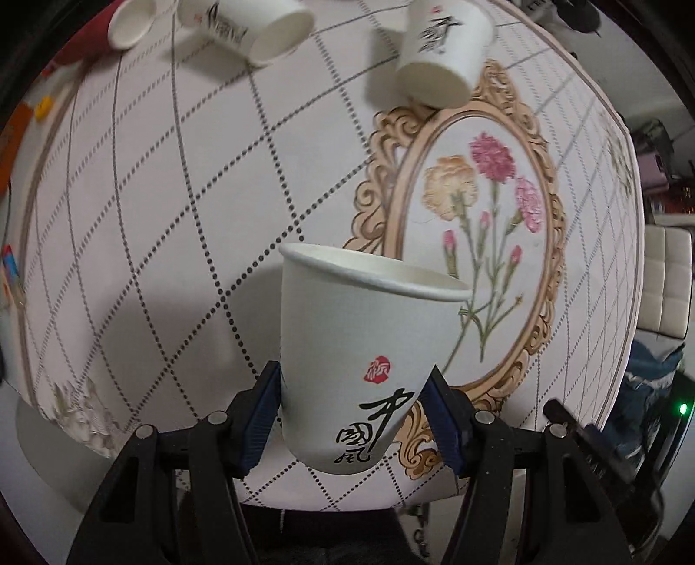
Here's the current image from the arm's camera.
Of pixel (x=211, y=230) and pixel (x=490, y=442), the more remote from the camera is pixel (x=211, y=230).
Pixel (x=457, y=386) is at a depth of 7.3 inches.
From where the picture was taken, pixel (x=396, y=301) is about 2.7 inches away.
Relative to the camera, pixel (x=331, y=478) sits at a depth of 6.9 inches.
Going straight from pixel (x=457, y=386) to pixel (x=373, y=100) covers 8.6 inches.
